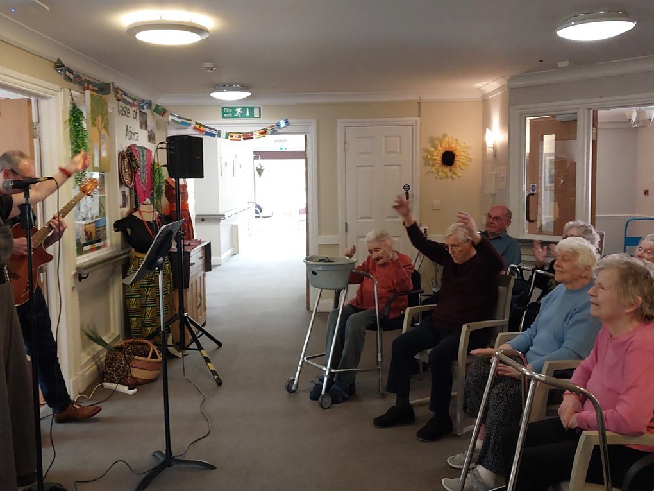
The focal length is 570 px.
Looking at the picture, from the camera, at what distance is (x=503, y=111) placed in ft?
17.9

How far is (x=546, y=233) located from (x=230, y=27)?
139 inches

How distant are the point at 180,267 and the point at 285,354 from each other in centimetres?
173

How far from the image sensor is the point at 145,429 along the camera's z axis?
11.2 ft

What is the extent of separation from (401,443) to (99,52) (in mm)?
3208

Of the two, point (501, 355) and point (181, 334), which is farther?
point (181, 334)

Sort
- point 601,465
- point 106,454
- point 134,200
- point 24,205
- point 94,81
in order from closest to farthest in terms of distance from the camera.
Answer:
point 601,465 → point 24,205 → point 106,454 → point 94,81 → point 134,200

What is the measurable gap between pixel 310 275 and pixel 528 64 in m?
2.52

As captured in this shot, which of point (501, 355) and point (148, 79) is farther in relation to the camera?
point (148, 79)

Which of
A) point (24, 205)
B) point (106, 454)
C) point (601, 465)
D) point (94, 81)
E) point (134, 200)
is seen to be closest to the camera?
point (601, 465)

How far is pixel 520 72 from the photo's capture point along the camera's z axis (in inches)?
195

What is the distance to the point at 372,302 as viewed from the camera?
4.07 m

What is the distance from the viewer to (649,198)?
902cm

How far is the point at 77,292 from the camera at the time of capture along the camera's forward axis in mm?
3920

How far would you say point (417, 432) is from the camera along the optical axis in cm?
332

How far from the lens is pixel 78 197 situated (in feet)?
9.31

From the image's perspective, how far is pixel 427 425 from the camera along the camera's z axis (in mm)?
3245

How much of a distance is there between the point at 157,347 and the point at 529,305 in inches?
109

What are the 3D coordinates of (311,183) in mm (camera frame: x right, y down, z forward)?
(-173, -685, 6224)

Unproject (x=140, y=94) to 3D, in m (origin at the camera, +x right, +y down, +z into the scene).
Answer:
(-1.80, -1.46, 5.43)

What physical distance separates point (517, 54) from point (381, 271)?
6.19ft

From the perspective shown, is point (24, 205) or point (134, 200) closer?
point (24, 205)

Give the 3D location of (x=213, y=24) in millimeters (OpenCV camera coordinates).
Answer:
(-640, -1245, 3155)
